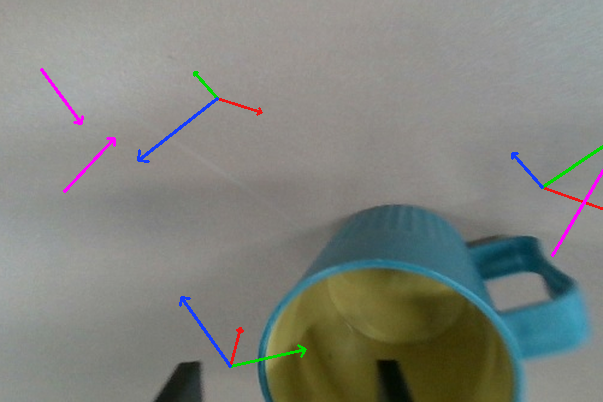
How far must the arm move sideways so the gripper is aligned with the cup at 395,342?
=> Right by 4.9cm.
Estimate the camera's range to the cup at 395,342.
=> Approx. 23.1cm.
